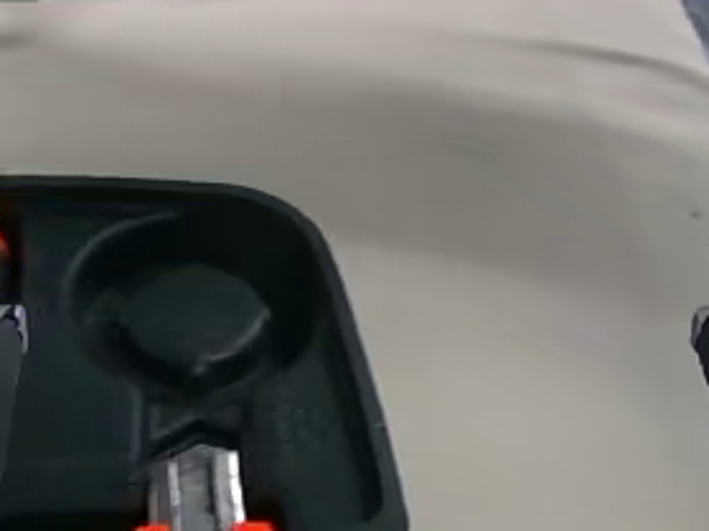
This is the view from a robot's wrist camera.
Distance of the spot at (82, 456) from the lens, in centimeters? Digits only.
19.5
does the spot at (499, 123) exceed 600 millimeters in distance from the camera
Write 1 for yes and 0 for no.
0
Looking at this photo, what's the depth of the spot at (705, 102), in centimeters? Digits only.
35.9
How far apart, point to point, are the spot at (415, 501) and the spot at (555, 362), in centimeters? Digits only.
5.8
